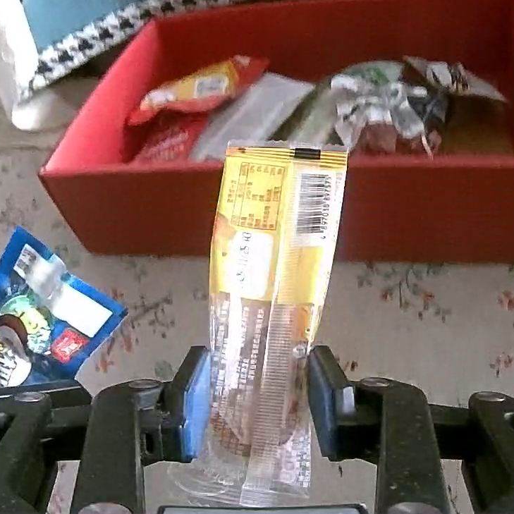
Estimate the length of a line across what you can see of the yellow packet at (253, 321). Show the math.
Real size ≈ 3.0 cm
Edges: (210, 317), (316, 329)
Apparent size = √((316 - 210)² + (329 - 317)²) = 107 px
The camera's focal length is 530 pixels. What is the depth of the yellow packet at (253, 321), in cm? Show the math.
Depth = focal length × real size / apparent size = 530 × 3.0 / 107 = 14.9 cm
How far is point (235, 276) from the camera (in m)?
0.15
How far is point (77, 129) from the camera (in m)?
0.30
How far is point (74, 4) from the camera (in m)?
0.36
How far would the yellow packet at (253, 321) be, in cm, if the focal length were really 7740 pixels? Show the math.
Depth = focal length × real size / apparent size = 7740 × 3.0 / 107 = 217.0 cm
